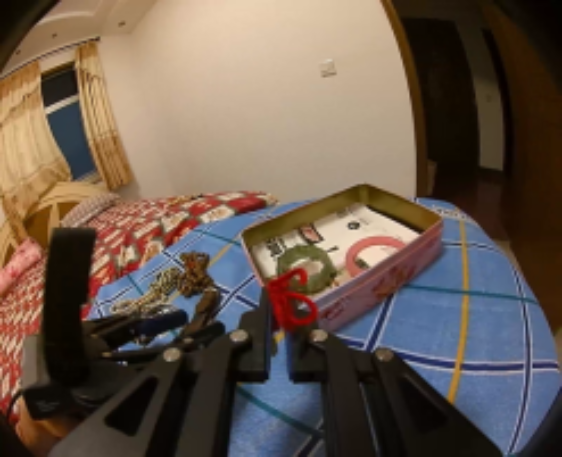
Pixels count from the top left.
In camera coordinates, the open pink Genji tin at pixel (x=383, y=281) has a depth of 0.162 m.
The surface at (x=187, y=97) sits 1.410 m from the camera.
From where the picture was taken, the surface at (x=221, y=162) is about 1.643 m away.
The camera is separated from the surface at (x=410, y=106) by 0.794 m.
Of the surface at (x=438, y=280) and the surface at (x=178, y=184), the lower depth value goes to the surface at (x=438, y=280).
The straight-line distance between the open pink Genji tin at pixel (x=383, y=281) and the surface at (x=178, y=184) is 2.308 m.
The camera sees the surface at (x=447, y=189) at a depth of 1.611 m.
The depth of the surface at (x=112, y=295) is 0.255 m.
